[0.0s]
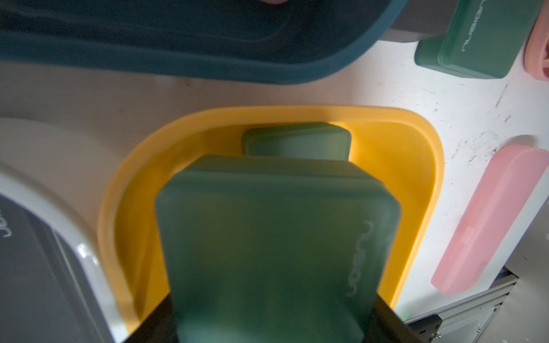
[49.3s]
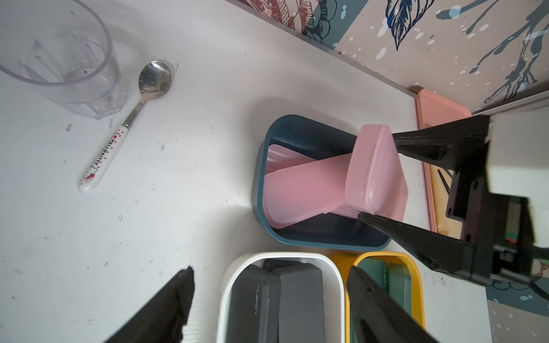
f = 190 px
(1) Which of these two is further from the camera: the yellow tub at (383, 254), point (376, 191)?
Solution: The yellow tub at (383, 254)
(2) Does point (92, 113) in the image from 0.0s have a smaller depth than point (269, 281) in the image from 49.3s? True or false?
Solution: True
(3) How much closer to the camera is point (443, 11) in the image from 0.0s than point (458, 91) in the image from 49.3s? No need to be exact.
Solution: 46 centimetres
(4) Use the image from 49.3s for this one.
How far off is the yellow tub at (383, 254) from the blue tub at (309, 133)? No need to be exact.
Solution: 21 centimetres
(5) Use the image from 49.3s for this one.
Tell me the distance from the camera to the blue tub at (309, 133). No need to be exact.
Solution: 31 centimetres
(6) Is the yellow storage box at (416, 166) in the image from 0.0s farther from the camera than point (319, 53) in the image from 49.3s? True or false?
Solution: False
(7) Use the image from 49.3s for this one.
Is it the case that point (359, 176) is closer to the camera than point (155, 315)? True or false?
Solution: False
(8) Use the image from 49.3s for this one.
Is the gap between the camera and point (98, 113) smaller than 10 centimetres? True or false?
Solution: False
